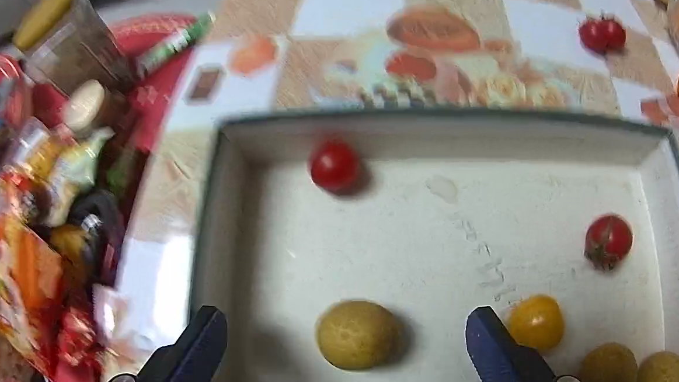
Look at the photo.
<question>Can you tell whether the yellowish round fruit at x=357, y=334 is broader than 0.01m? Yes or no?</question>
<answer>yes</answer>
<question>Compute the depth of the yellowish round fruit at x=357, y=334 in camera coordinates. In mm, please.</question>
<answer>about 111mm</answer>
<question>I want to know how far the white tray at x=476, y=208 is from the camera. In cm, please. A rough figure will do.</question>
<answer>about 14cm</answer>
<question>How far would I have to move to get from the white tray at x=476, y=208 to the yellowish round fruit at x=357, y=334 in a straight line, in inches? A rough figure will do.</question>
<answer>about 3in</answer>
